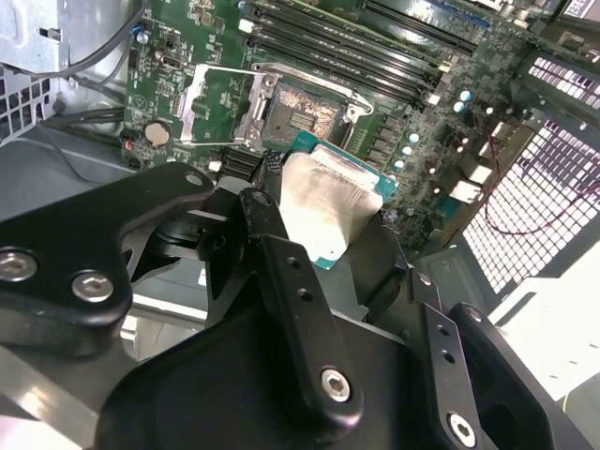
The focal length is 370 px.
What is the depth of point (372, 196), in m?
0.145
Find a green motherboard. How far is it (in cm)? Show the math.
Position in the image: (400, 82)
Edge pixels: (146, 35), (484, 139)
Apparent span = √((484 - 146)² + (139 - 35)²) = 354 px
Actual span ≈ 27.9 cm
Distance from the camera = focal length × actual span / apparent span = 370 × 27.9 / 354 = 29.2 cm
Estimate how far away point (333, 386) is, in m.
0.062
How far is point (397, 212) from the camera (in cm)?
36.0
